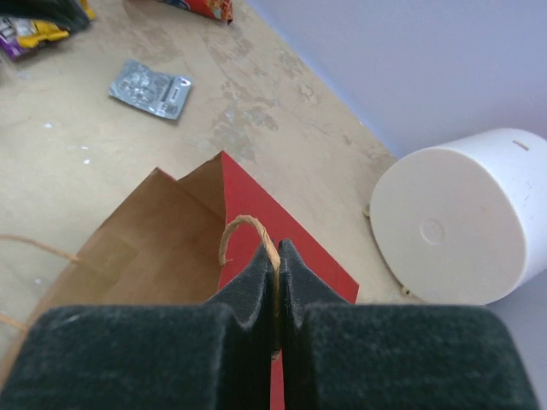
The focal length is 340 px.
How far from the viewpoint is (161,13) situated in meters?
0.600

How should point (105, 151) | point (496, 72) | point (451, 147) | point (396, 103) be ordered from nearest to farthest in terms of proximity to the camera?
1. point (451, 147)
2. point (105, 151)
3. point (496, 72)
4. point (396, 103)

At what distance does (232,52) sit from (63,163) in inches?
14.31

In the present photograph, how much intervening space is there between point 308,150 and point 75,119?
0.371 m

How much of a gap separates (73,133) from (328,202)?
40.4cm

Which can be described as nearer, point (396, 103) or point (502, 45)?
point (502, 45)

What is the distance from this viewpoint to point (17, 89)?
1.484 feet

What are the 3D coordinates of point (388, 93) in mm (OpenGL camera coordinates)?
(212, 225, -648)

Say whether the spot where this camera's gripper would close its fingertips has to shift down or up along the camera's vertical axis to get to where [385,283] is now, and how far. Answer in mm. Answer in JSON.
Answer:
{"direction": "down", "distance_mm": 109}

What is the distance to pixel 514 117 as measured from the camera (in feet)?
1.769

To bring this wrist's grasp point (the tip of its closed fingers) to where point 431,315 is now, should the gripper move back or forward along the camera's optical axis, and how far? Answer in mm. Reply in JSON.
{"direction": "back", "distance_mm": 116}

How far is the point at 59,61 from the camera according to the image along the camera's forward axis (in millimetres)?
491

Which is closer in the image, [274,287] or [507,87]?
[274,287]

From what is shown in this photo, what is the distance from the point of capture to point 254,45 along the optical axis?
66.3 centimetres

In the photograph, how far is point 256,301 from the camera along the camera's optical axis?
0.080 m

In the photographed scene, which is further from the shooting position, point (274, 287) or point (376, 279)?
point (376, 279)

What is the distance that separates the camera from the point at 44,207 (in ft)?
1.353

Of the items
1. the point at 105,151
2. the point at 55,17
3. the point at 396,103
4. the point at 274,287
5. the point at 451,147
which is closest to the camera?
the point at 274,287

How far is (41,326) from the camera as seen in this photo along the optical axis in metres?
0.033

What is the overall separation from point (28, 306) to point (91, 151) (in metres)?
0.209

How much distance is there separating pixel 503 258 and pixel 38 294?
0.542m

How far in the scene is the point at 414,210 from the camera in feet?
1.599

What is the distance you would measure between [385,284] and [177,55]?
1.747 feet

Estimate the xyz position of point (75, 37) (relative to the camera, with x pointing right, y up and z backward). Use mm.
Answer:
(-317, 269, -516)

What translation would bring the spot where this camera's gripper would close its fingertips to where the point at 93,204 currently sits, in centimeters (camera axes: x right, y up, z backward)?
(-24.2, 2.2, -28.6)

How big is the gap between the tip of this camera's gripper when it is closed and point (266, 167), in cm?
42.4

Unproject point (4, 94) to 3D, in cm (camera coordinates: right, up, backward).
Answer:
(-36.7, 15.4, -44.3)
